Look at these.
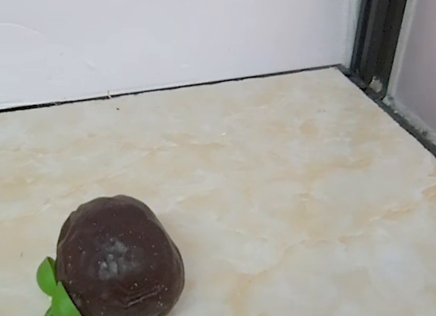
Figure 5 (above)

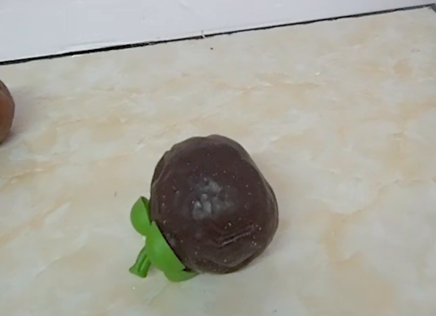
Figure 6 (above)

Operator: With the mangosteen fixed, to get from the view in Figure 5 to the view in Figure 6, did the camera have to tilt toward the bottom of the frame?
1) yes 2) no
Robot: 1
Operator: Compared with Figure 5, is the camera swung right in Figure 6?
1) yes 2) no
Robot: 2
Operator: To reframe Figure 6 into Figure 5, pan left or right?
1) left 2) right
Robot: 2
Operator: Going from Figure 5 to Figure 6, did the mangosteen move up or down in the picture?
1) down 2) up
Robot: 2
